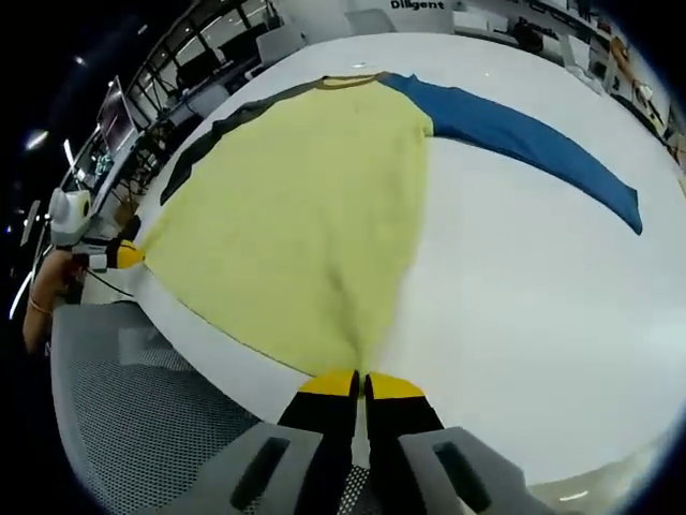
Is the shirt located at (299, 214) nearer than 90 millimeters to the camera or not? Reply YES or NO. NO.
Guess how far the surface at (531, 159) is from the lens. Approx. 160 millimeters.
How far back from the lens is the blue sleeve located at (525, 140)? Approx. 170 millimeters.
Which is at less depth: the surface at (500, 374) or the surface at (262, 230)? The surface at (500, 374).
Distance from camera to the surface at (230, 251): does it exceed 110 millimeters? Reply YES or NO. YES.
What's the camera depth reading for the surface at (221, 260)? Approx. 187 millimeters.
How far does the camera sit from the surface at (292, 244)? Approx. 172 millimeters.
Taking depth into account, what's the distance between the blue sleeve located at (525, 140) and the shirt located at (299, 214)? Approx. 259 millimeters.
